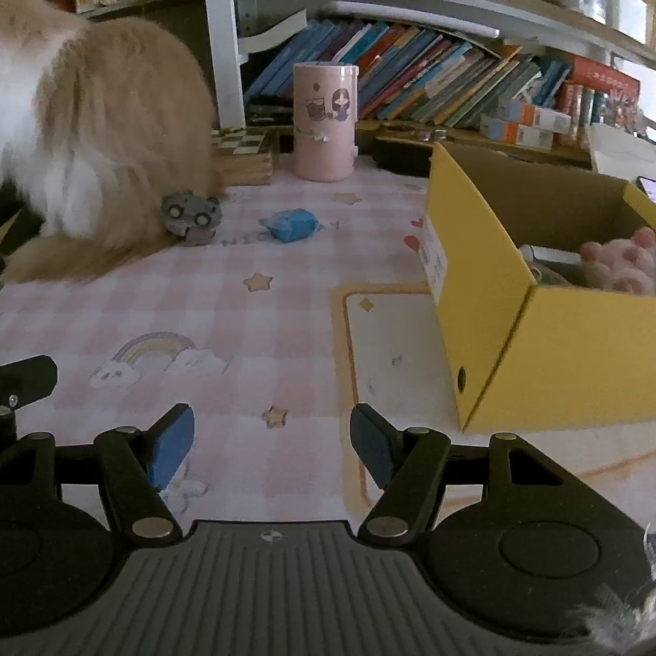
gripper opening for the small grey toy car: 6cm
the yellow cardboard box camera distance: 17cm
measured depth of the pink cylinder: 46cm
depth at the fluffy cream-and-white cat: 31cm
